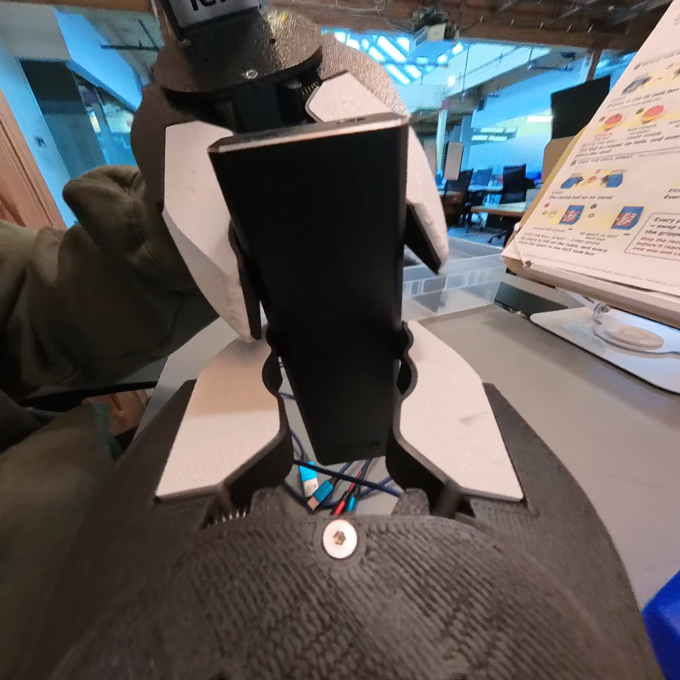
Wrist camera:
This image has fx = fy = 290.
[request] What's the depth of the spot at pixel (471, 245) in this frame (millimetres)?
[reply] 584 millimetres.
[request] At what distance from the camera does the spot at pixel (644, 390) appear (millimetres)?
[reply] 325 millimetres.
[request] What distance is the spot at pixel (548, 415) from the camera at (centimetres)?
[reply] 29.6 centimetres.
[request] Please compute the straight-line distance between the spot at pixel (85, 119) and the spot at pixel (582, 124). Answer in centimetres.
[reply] 587.5 centimetres.
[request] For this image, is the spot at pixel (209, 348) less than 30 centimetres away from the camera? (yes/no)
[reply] No.
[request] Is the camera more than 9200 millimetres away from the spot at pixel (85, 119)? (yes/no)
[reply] No.
